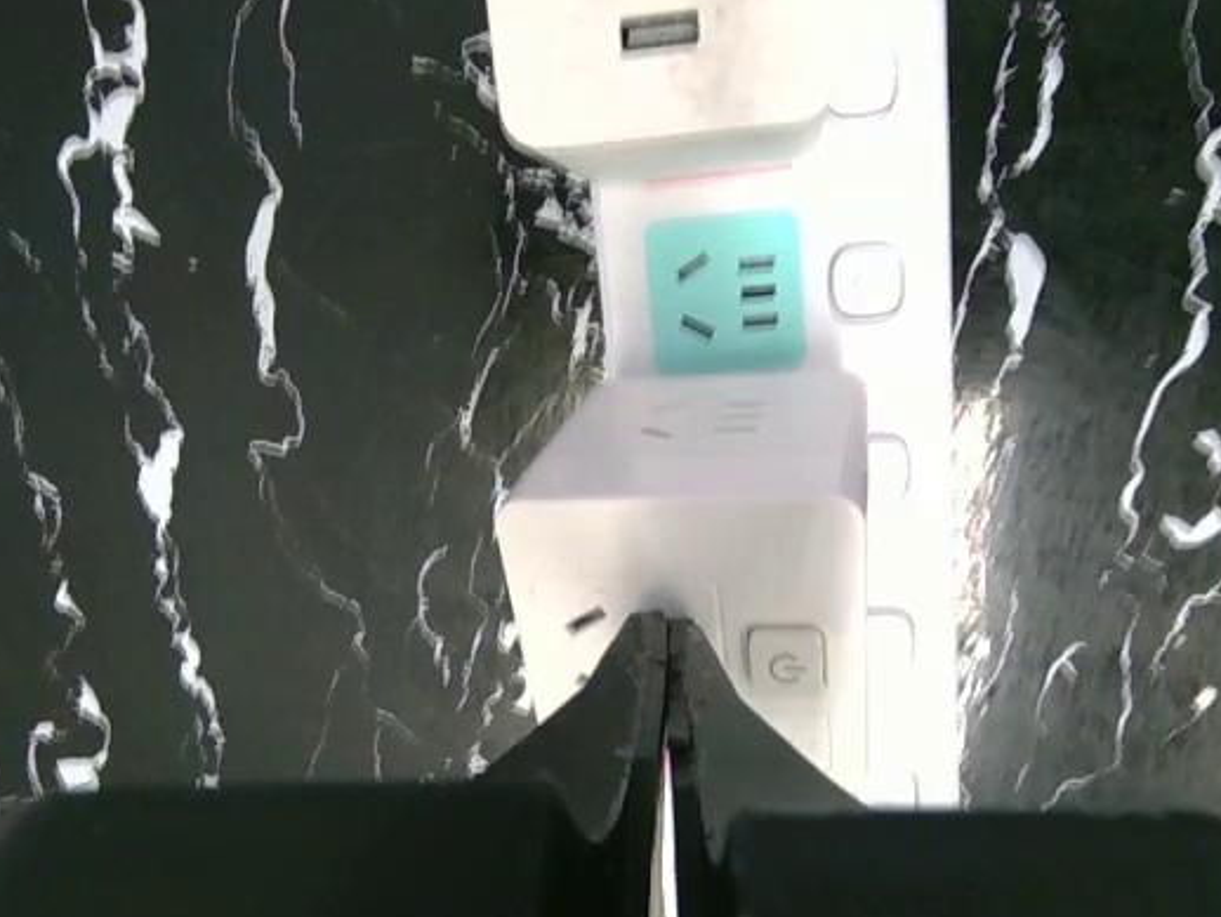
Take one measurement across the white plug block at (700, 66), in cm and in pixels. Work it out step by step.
Physical size: about 5.4 cm
Opposite edges: (493, 66), (833, 66)
Size in pixels = 833 - 493 = 340 px
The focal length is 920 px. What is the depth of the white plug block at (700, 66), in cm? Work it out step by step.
Distance from the camera = focal length * physical size / size in pixels = 920 * 5.4 / 340 = 14.6 cm
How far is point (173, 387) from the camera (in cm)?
25.6
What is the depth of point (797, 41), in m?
0.141
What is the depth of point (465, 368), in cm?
24.6
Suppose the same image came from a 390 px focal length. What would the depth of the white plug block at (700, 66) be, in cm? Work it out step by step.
Distance from the camera = focal length * physical size / size in pixels = 390 * 5.4 / 340 = 6.2 cm
